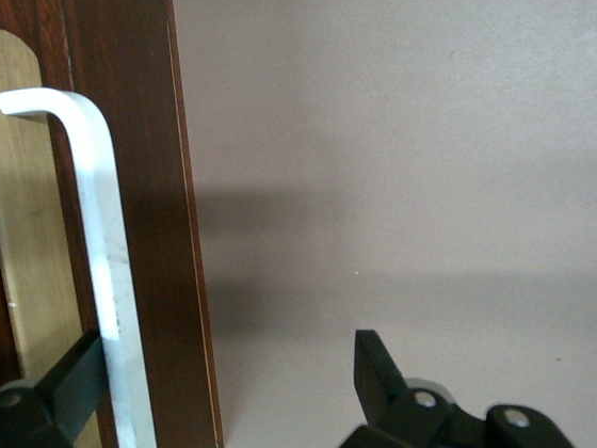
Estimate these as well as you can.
Does the white handle lie closer than 200mm to the tips of the claw? (Y/N)
Answer:
Y
